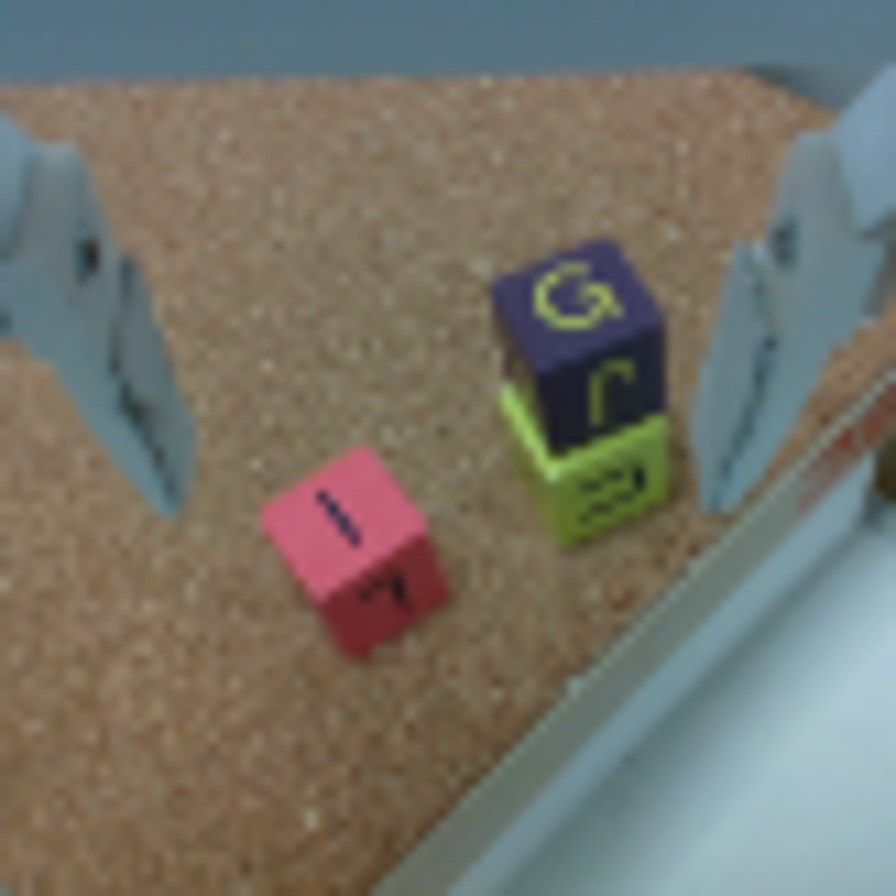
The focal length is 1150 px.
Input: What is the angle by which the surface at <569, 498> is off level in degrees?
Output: 87
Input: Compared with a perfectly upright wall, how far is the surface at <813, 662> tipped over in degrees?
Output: 88
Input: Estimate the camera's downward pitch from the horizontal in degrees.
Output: 53
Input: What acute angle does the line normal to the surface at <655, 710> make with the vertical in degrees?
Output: 86
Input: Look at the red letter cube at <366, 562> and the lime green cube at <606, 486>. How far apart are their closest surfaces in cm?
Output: 3.0
